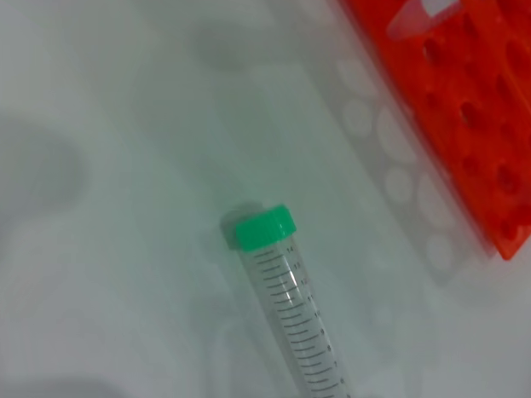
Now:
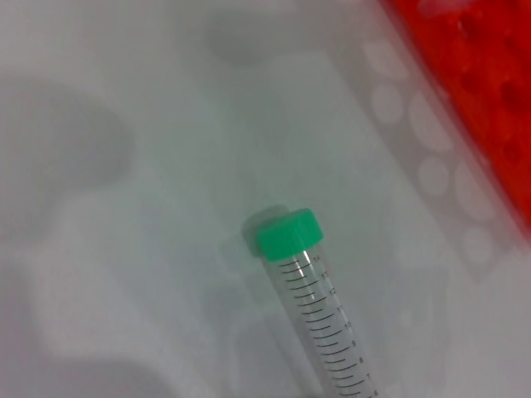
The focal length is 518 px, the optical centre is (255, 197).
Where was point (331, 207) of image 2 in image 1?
[304, 208]
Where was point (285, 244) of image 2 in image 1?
[260, 235]
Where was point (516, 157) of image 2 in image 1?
[474, 171]
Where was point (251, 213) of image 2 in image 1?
[229, 208]
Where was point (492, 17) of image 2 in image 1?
[453, 44]
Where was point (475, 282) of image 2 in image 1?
[436, 286]
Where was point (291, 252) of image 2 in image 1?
[267, 243]
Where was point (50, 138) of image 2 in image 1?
[44, 127]
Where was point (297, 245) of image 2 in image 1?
[272, 236]
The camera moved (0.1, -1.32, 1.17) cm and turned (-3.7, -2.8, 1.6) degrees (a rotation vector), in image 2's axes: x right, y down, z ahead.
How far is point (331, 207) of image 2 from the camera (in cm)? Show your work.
In image 1: (304, 208)
Lens distortion: small
With the camera's turn undone = (304, 208) rotated by (3.7, 2.8, -1.6) degrees = (330, 173)
Disparity in y = 173 - 207 = -34 px
Pixels from centre = 173 - 197 = -24 px
Depth = (focal length * move down - pixels from centre * move ahead) / disparity = (518 * (-1.32) - (-24) * 1.17) / (-34) = (-683.76 - (-28.08)) / (-34) = -655.68 / (-34) = 19.3 cm
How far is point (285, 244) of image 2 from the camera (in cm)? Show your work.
In image 1: (260, 235)
Lens distortion: small
With the camera's turn undone = (260, 235) rotated by (3.7, 2.8, -1.6) degrees = (286, 201)
Disparity in y = 201 - 244 = -43 px
Pixels from centre = 201 - 197 = 4 px
Depth = (focal length * move down - pixels from centre * move ahead) / disparity = (518 * (-1.32) - 4 * 1.17) / (-43) = (-683.76 - 4.68) / (-43) = -688.44 / (-43) = 16.0 cm
